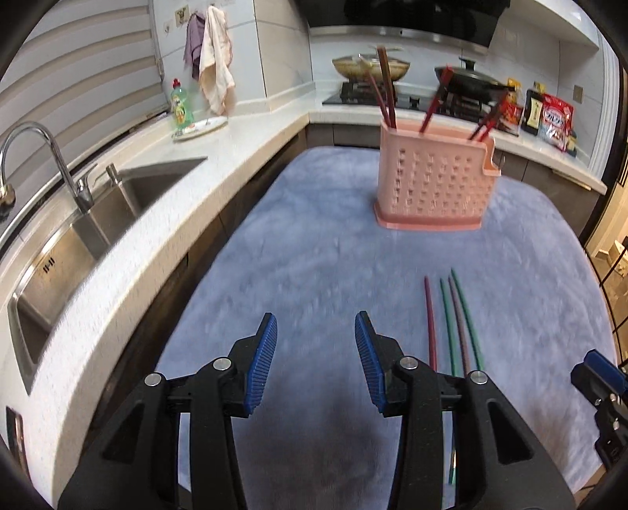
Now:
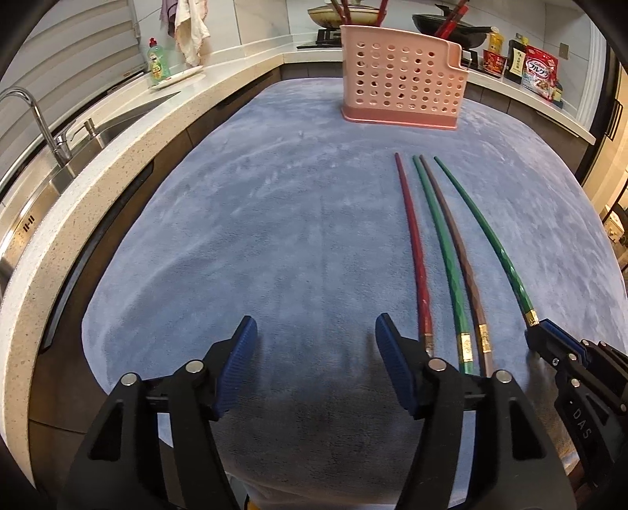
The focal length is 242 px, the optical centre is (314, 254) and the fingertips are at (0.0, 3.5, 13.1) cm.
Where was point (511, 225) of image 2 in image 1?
[515, 343]
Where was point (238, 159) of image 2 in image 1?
[278, 273]
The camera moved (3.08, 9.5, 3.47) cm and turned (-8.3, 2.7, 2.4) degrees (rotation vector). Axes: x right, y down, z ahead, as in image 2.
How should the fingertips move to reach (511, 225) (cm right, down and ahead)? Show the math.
In image 1: (515, 343)
Lens distortion: too large to triangulate
Depth by eye ≈ 18.4 cm
Right of the camera ≈ 20.0 cm
Down from the camera ≈ -2.9 cm
From the fingertips = (right, down, depth) − fingertips = (20.0, -2.9, 18.4) − (0.0, 3.5, 13.1) = (20.0, -6.4, 5.3) cm
Is that point where the fingertips would close? no
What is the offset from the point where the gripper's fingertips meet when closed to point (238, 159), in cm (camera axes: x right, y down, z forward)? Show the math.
In image 1: (278, 273)
Lens distortion: too large to triangulate
Depth by eye ≈ 25.8 cm
Right of the camera ≈ -8.9 cm
Down from the camera ≈ -11.1 cm
From the fingertips = (right, down, depth) − fingertips = (-8.9, -11.1, 25.8) − (0.0, 3.5, 13.1) = (-8.9, -14.6, 12.7) cm
Is that point where the fingertips would close? no
